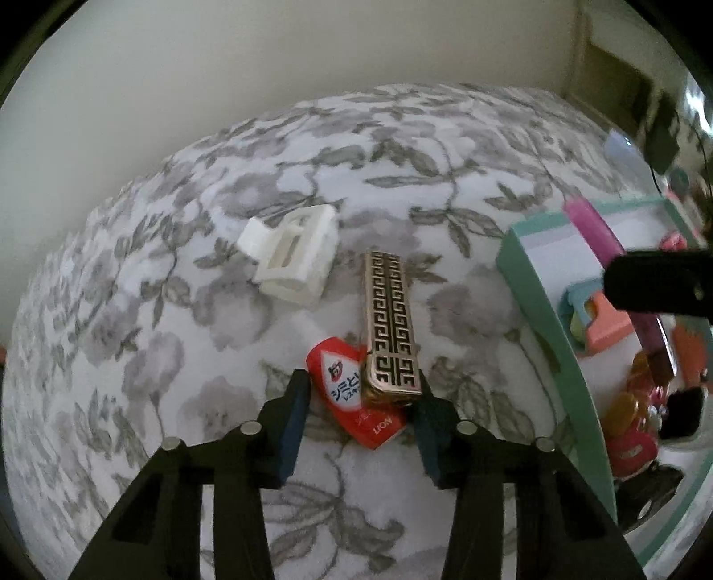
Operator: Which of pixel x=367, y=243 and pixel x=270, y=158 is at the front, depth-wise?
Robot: Pixel x=367, y=243.
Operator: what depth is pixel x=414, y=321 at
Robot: 14.0 centimeters.
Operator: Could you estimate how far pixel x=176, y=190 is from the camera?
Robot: 23.6 centimeters.
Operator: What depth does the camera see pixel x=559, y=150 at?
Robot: 20.1 centimeters.
